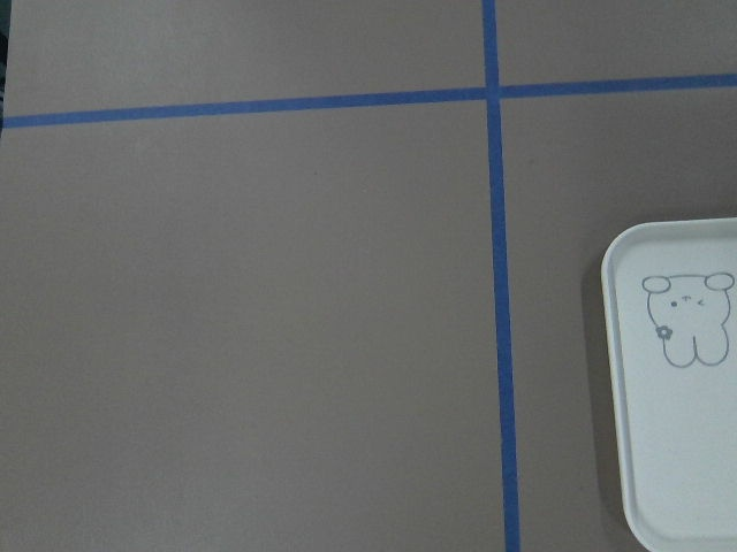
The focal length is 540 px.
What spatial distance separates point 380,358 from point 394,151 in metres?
0.153

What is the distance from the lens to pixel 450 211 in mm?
389

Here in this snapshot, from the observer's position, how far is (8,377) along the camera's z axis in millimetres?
410

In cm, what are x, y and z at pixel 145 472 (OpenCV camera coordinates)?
(-16.3, 14.1, 39.0)

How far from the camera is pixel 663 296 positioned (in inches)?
14.32

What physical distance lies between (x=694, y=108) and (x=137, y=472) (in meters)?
0.479

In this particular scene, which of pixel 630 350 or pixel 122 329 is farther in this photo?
pixel 122 329

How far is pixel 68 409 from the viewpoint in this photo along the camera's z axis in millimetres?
401

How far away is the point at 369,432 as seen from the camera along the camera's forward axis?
37.6cm

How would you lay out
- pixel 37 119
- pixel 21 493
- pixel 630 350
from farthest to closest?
pixel 37 119 > pixel 21 493 > pixel 630 350

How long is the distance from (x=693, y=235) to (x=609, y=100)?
0.112 metres

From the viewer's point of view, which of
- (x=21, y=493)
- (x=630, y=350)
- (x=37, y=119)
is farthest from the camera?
(x=37, y=119)

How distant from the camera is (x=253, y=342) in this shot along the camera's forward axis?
0.393 meters

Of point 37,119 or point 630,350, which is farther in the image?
point 37,119

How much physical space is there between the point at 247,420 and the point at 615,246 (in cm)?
28.5

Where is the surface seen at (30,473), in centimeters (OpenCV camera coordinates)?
(-25.4, 14.6, 39.9)

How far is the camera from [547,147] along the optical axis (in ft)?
1.268

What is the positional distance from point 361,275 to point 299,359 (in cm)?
7.5

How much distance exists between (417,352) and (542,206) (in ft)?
0.451

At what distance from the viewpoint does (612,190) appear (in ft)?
1.240

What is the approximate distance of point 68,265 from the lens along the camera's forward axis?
415 millimetres

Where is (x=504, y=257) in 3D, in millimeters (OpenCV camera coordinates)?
(96, -16, 380)
